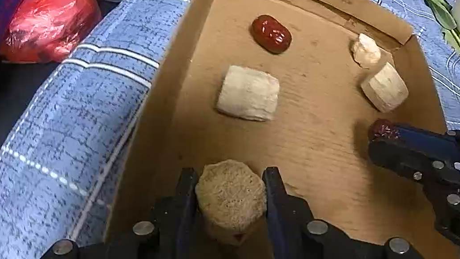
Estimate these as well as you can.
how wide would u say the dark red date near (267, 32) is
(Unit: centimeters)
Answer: 2.1 centimetres
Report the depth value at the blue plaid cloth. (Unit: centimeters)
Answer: 10.5 centimetres
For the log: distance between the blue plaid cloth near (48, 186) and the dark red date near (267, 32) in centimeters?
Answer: 16.2 centimetres
